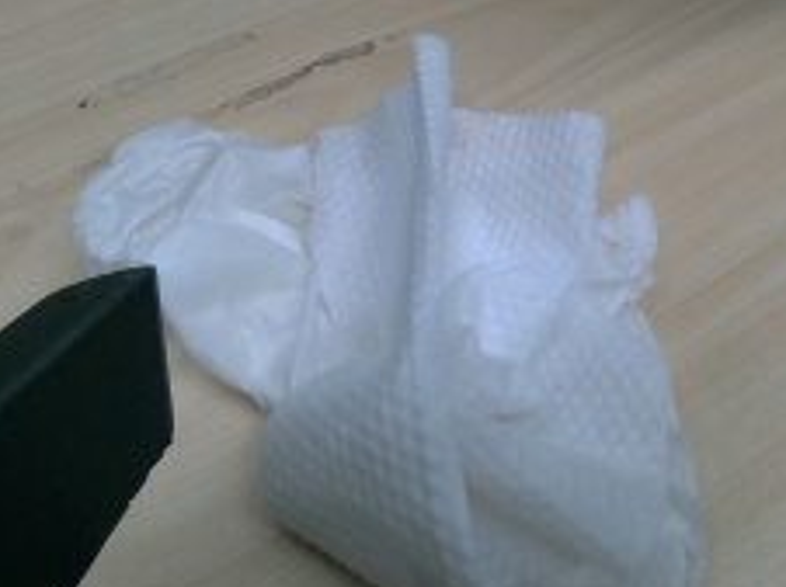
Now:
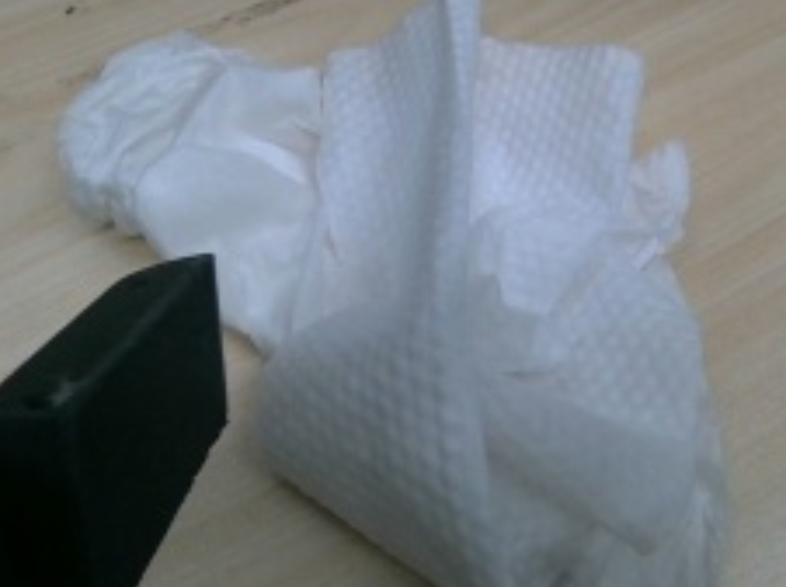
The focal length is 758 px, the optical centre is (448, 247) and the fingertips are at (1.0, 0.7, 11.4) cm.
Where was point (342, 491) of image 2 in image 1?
[338, 534]
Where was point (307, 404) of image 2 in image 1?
[303, 454]
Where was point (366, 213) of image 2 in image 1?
[356, 276]
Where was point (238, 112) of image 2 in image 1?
[236, 189]
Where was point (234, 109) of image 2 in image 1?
[233, 186]
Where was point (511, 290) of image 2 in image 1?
[489, 339]
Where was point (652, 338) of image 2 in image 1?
[623, 379]
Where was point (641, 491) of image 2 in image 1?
[618, 521]
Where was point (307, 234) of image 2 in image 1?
[303, 298]
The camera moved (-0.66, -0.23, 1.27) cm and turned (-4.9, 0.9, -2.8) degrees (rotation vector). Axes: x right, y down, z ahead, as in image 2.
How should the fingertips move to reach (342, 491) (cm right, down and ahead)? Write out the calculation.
In image 1: (338, 534)
Lens distortion: small
Corrected for the turn = (338, 534) rotated by (4.9, -0.9, 2.8) degrees = (317, 457)
Disparity in y = 457 - 491 = -34 px
Pixels from centre = 457 - 247 = 210 px
Depth = (focal length · move down - pixels from centre · move ahead) / disparity = (758 · (-0.23) - 210 · 1.27) / (-34) = (-174.34 - 266.7) / (-34) = -441.04 / (-34) = 13.0 cm
Right of the camera = (x - centre x) · depth / focal length = (342 - 448) · 13.0 / 758 = -1.8 cm
Down from the camera = (y - centre y) · depth / focal length = (491 - 247) · 13.0 / 758 = 4.2 cm
Offset = (right, down, depth) - fingertips = (-1.8, 4.2, 13.0) - (1.0, 0.7, 11.4) = (-2.8, 3.5, 1.6) cm
Between the fingers? no
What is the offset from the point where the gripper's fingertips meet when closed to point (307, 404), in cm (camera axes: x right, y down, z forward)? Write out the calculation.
In image 1: (303, 454)
Lens distortion: small
Corrected for the turn = (303, 454) rotated by (4.9, -0.9, 2.8) degrees = (285, 379)
Disparity in y = 379 - 404 = -25 px
Pixels from centre = 379 - 247 = 132 px
Depth = (focal length · move down - pixels from centre · move ahead) / disparity = (758 · (-0.23) - 132 · 1.27) / (-25) = (-174.34 - 167.64) / (-25) = -341.98 / (-25) = 13.7 cm
Right of the camera = (x - centre x) · depth / focal length = (307 - 448) · 13.7 / 758 = -2.5 cm
Down from the camera = (y - centre y) · depth / focal length = (404 - 247) · 13.7 / 758 = 2.8 cm
Offset = (right, down, depth) - fingertips = (-2.5, 2.8, 13.7) - (1.0, 0.7, 11.4) = (-3.5, 2.1, 2.3) cm
Between the fingers? no
